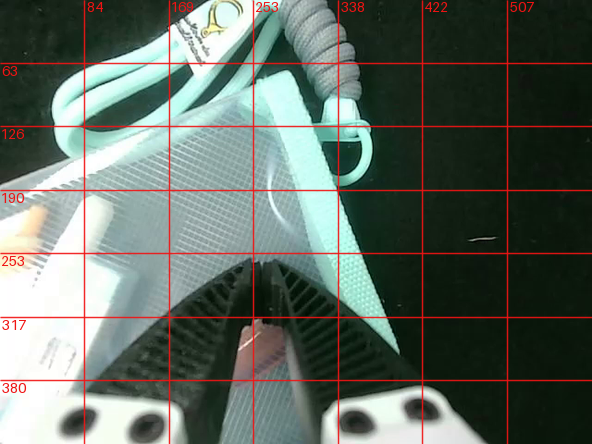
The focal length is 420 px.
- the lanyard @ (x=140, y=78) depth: 139 mm
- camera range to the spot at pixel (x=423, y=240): 141 mm
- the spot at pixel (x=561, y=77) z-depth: 143 mm
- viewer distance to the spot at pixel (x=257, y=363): 133 mm
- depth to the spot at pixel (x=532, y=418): 135 mm
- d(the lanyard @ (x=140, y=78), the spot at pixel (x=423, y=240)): 108 mm
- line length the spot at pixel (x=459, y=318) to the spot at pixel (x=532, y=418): 39 mm
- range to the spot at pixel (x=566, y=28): 144 mm
